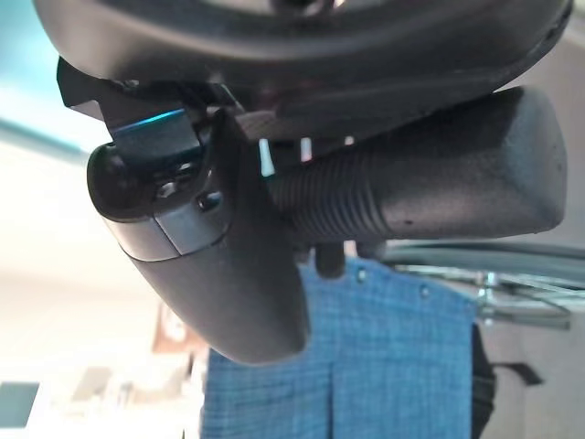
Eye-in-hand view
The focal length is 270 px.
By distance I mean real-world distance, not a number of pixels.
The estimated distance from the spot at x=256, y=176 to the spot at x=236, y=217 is 1.3 cm.
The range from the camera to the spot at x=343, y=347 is 21.9 cm.
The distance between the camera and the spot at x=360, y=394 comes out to 22.0 cm.
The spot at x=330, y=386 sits 20.4 cm from the camera.
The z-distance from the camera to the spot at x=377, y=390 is 23.3 cm.
